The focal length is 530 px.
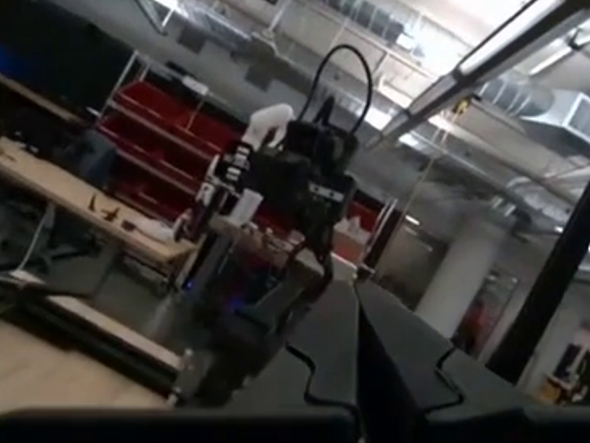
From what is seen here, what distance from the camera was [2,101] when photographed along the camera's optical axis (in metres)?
3.490

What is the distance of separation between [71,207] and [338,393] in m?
2.147

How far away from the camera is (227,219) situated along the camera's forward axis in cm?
263.3

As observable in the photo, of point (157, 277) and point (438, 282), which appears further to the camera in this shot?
point (438, 282)

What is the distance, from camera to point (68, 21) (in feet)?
12.678

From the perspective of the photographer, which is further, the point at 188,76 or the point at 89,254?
the point at 188,76

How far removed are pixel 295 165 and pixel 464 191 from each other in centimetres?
438.9

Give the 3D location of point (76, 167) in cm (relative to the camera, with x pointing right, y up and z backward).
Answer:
(-121.3, 30.1, -293.4)

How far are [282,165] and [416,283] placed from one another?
419.7 cm

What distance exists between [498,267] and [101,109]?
3.528 m

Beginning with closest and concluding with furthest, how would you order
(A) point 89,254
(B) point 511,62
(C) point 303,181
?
(C) point 303,181, (B) point 511,62, (A) point 89,254

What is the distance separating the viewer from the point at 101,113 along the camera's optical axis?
3.821 m

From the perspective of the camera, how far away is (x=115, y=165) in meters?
3.811

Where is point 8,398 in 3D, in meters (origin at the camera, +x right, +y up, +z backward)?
(-0.305, -0.189, -0.562)

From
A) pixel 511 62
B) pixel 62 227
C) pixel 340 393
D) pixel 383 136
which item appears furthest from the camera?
pixel 383 136

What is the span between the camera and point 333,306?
3.58 inches

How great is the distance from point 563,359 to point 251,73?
11.958ft

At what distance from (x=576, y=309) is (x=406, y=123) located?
219.5 centimetres

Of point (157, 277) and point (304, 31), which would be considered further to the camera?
point (304, 31)

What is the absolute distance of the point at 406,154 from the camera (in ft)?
15.319

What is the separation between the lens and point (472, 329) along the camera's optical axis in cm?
452.5

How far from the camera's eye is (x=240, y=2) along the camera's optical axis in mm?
4299

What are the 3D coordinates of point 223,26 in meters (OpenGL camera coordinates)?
(-0.609, 1.675, -4.506)
